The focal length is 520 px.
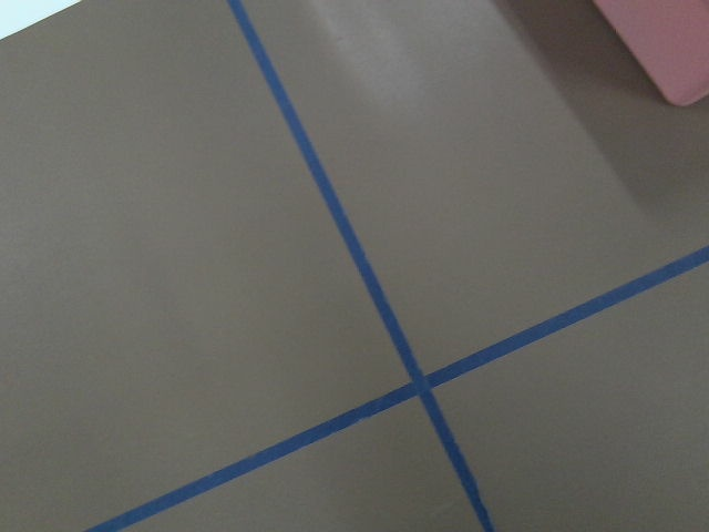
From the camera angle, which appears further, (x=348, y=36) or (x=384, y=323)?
(x=348, y=36)

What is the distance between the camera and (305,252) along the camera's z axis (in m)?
0.389

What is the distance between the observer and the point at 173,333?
390mm

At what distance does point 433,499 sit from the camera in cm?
36.2

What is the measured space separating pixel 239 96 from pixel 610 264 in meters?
0.308

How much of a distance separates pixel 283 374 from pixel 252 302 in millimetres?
59

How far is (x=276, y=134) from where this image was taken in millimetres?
402

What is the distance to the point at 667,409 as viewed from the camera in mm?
357

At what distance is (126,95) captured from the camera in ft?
1.361

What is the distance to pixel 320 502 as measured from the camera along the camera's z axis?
0.368 m

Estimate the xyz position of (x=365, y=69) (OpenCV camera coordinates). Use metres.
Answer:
(0.008, -0.156, 0.403)

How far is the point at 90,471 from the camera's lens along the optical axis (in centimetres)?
38.2

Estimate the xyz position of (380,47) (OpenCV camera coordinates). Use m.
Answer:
(0.020, -0.174, 0.404)

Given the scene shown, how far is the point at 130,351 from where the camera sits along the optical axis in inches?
15.36

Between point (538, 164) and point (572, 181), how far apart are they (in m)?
0.027

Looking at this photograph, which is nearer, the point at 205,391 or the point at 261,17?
the point at 205,391

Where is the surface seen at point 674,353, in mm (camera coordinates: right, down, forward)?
(224, 59, 361)

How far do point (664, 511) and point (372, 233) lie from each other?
0.278 metres

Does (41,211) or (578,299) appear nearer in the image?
(578,299)

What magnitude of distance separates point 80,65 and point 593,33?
0.409 metres

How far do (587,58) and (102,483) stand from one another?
485 mm
